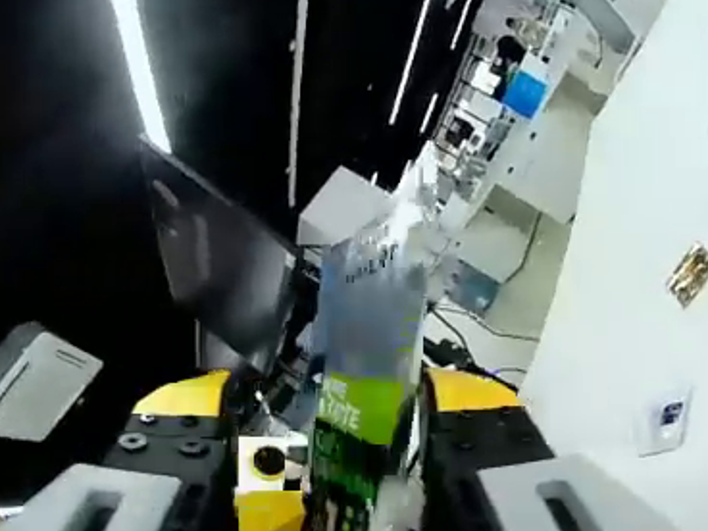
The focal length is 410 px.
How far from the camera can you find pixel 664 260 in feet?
1.328

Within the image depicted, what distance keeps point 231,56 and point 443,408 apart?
2.865 meters

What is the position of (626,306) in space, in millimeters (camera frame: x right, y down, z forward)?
(366, 71, 458)

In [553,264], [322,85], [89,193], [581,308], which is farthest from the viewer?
[322,85]

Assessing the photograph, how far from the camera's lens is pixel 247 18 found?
7.461 ft

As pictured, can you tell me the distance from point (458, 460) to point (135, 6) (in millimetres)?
1955

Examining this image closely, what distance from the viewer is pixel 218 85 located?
8.189ft

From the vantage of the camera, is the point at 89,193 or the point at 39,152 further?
the point at 89,193

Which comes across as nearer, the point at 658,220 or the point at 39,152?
the point at 658,220

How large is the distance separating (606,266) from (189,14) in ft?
7.876

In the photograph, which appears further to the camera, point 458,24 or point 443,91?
point 443,91

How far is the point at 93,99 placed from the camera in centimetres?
170.6

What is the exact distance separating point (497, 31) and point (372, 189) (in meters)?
2.834

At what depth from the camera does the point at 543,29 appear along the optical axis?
395.4 centimetres

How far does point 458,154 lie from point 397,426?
229.27 inches

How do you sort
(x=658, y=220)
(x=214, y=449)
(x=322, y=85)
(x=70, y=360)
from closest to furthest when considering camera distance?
1. (x=214, y=449)
2. (x=658, y=220)
3. (x=70, y=360)
4. (x=322, y=85)

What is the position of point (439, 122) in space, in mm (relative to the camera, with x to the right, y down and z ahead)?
(1285, -2070, 5606)

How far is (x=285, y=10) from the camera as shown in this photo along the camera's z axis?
99.07 inches

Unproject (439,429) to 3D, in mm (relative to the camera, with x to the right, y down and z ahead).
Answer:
(19, 37, 84)

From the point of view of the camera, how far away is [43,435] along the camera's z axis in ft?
7.400

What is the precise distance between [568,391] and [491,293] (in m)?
3.541

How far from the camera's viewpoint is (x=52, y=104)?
1.504 metres

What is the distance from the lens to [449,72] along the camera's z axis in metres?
5.274
